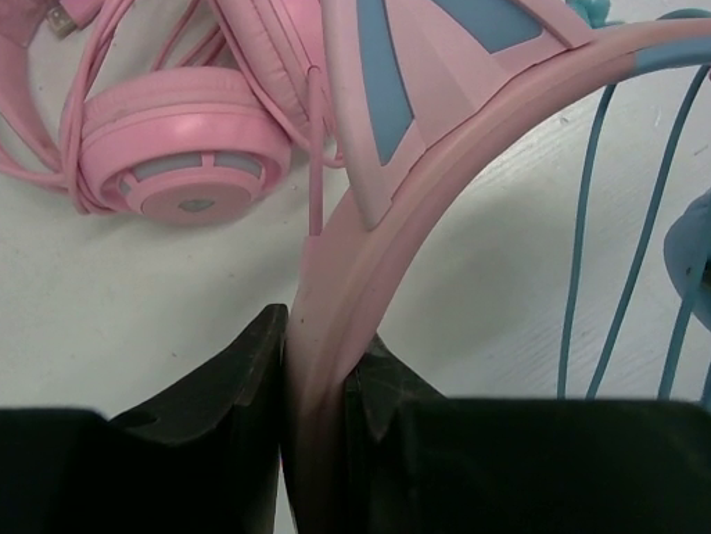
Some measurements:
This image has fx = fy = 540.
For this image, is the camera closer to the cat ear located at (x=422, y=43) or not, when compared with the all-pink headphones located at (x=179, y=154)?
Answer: Yep
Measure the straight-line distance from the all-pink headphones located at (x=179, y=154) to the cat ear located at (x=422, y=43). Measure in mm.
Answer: They're about 171 mm apart.
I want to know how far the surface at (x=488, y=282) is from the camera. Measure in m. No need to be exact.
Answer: I'd estimate 0.33 m.
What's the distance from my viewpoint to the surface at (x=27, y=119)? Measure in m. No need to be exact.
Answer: That's 0.27 m.
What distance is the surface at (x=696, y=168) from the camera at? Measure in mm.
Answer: 323 mm from the camera.
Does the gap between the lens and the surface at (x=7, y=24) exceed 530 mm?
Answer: Nope
